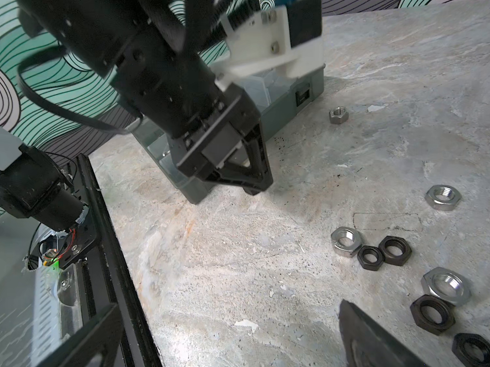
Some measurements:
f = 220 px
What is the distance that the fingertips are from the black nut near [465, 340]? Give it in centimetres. 16.8
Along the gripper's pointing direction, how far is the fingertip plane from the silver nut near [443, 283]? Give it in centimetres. 5.5
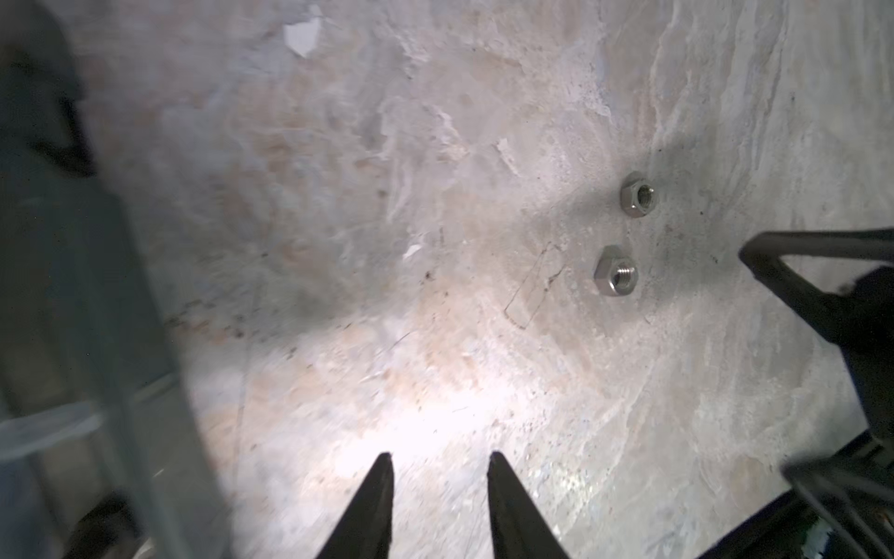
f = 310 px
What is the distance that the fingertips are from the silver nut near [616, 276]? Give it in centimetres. 17.6
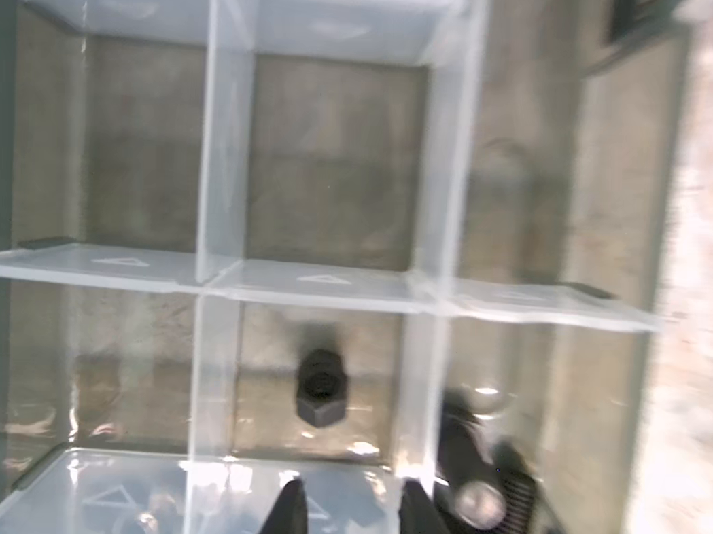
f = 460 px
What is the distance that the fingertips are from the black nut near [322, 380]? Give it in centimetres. 7.0
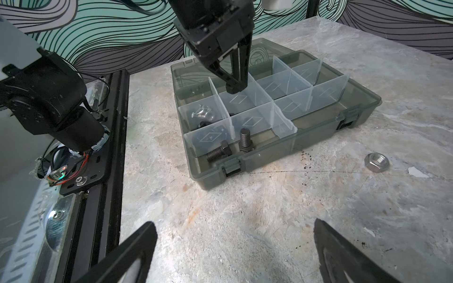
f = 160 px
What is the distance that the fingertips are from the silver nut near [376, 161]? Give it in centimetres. 24.1
